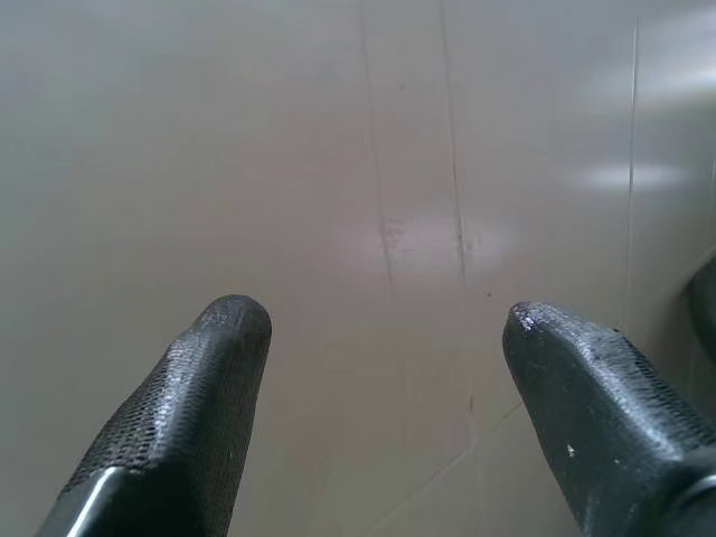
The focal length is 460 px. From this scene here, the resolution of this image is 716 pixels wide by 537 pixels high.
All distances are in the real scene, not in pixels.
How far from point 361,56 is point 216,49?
55mm

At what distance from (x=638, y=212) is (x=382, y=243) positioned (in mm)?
265

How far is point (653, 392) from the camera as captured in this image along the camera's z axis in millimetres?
62

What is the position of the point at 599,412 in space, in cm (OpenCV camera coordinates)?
(3.5, 2.1, 6.5)

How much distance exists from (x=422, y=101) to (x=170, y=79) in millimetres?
101

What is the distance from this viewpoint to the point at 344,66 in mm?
158

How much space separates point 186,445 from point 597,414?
0.058m

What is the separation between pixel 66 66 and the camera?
4.26 inches

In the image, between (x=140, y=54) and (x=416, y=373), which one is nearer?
(x=140, y=54)

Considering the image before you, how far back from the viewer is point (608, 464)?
0.063 meters

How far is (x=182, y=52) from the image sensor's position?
12.4cm

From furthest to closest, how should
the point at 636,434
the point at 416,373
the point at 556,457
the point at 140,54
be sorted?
the point at 416,373
the point at 140,54
the point at 556,457
the point at 636,434

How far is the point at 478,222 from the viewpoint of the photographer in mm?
223

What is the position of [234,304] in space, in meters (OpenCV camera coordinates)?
(-0.024, 0.007, 0.090)

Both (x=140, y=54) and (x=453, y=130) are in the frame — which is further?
(x=453, y=130)

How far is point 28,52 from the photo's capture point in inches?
4.08

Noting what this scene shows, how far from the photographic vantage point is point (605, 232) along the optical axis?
0.316 meters

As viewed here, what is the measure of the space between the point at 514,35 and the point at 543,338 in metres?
0.185

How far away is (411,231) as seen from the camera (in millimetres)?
195

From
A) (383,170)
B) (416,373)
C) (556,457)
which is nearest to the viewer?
(556,457)

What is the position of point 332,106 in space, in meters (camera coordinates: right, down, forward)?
(-0.009, -0.056, 0.158)

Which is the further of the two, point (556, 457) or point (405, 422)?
point (405, 422)

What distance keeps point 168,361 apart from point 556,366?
0.210 feet
